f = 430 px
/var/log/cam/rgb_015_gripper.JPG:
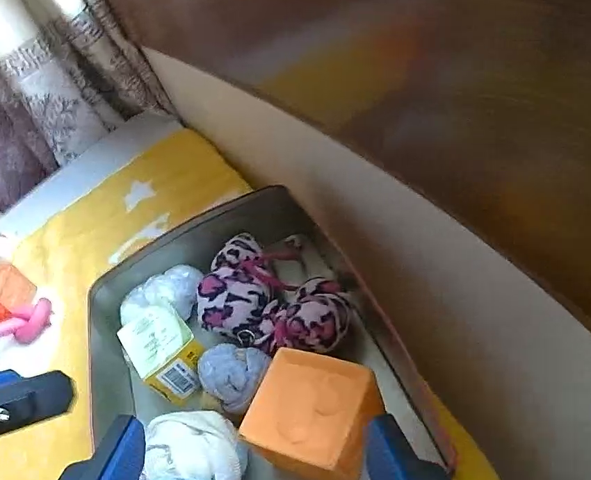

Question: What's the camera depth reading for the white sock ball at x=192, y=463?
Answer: 191 millimeters

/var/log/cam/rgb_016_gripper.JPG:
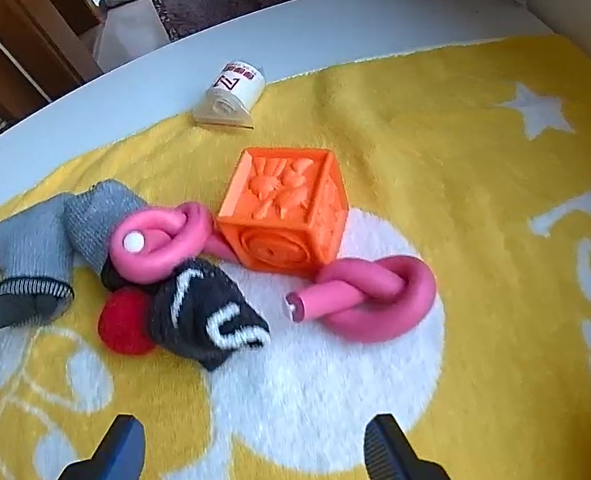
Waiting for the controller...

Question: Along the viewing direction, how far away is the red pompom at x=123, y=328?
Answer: 211 millimeters

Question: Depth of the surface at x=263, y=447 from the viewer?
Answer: 192 millimeters

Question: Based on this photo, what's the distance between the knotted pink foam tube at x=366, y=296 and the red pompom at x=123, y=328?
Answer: 128 millimeters

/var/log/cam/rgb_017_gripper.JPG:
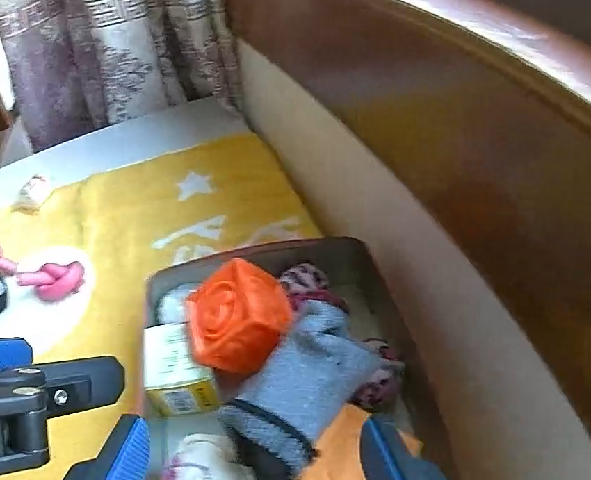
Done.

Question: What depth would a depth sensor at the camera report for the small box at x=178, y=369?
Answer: 262 millimeters

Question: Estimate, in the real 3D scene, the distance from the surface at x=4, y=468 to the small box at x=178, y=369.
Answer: 195 millimeters

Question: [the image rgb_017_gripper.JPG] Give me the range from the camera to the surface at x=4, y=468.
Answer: 70 millimeters

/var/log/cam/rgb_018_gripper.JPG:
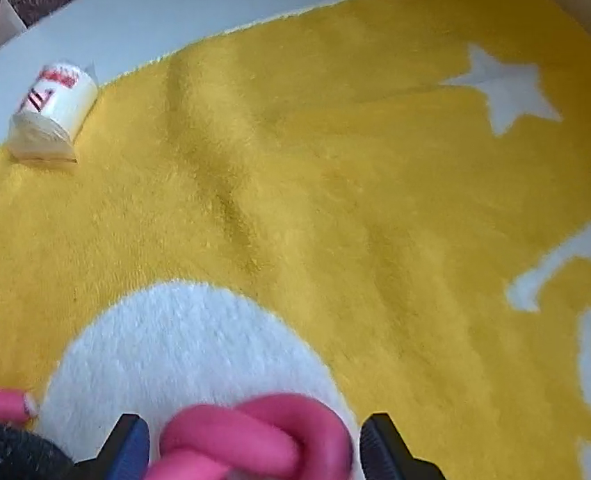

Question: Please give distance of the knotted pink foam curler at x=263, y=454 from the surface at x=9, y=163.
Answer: 223 millimeters

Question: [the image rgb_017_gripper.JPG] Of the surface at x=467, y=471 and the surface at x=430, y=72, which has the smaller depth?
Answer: the surface at x=430, y=72

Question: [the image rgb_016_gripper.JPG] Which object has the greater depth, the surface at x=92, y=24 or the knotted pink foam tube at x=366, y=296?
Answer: the surface at x=92, y=24

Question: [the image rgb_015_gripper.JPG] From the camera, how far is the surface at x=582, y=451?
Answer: 143 millimeters

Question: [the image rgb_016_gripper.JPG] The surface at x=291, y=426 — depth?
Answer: 195 millimeters

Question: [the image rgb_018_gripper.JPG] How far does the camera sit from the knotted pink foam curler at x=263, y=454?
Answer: 111 millimeters

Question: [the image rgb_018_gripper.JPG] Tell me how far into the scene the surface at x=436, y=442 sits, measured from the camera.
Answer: 124 millimeters

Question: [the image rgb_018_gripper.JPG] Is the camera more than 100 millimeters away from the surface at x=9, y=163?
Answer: yes

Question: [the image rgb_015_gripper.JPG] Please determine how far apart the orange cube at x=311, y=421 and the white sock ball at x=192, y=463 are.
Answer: 66 millimeters

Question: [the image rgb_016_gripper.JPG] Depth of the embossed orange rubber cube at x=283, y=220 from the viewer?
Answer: 206 millimeters

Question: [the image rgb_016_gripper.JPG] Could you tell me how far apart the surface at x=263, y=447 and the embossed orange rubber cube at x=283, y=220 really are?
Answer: 112 millimeters

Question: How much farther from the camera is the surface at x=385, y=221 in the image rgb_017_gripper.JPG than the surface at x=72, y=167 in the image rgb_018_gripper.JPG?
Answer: 112 millimeters

